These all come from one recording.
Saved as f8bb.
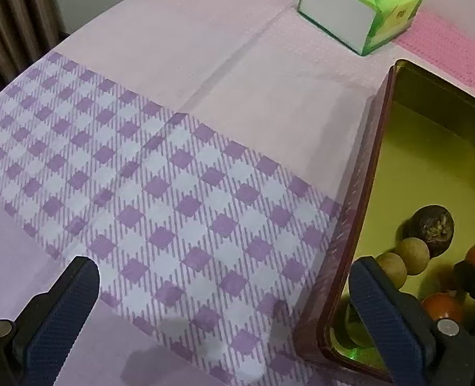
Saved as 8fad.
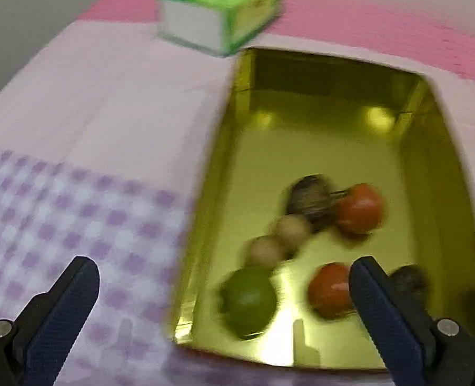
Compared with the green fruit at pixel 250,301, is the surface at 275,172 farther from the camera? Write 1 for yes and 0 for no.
1
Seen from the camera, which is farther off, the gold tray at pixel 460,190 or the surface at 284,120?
the surface at 284,120
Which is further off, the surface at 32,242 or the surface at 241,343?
It's the surface at 32,242.
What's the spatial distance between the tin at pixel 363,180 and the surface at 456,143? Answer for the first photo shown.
Close to 16.1 centimetres.
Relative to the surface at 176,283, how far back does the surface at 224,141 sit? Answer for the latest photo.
It's 7.8 centimetres farther away.
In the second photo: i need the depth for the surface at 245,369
Somewhere near 16.9 centimetres.
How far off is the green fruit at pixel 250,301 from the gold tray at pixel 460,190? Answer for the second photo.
It's about 16.0 centimetres.
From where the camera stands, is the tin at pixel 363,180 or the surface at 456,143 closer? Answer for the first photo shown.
Pretty sure it's the tin at pixel 363,180.
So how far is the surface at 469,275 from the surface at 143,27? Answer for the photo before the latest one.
Around 35.2 centimetres, point to point.
